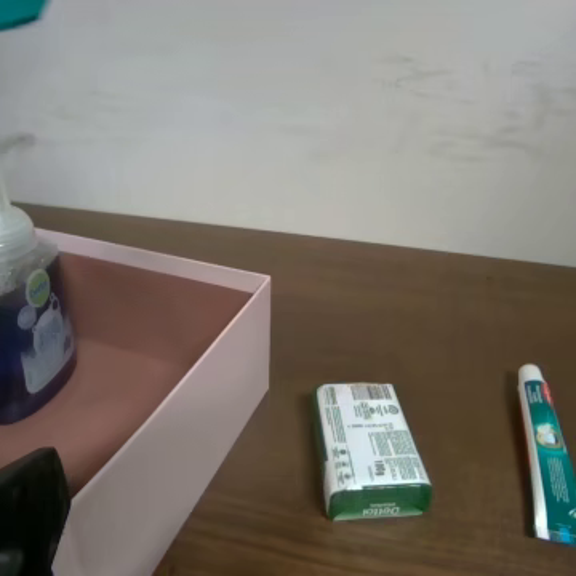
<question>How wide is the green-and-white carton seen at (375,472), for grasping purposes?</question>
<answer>Best guess: 5.3 centimetres.</answer>
